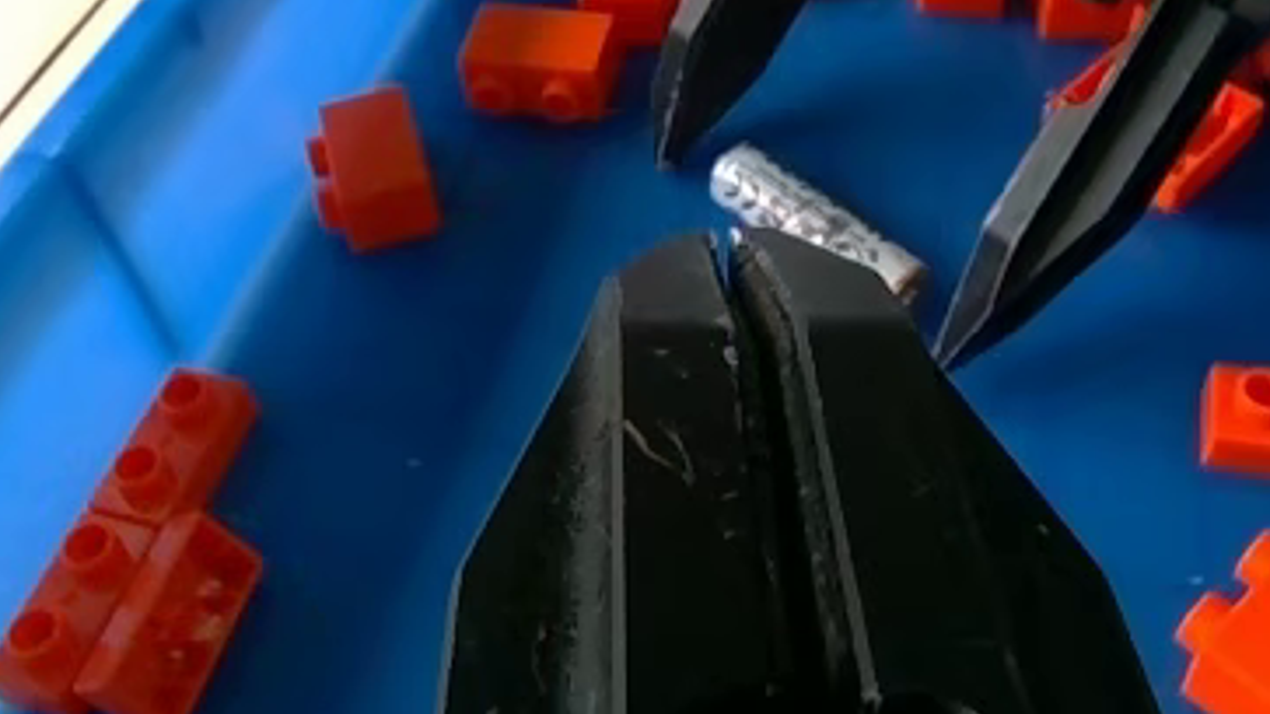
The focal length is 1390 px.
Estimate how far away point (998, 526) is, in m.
0.067
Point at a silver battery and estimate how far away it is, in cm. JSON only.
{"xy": [750, 183], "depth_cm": 25.4}
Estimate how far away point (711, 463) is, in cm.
6.7
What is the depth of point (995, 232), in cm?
22.0
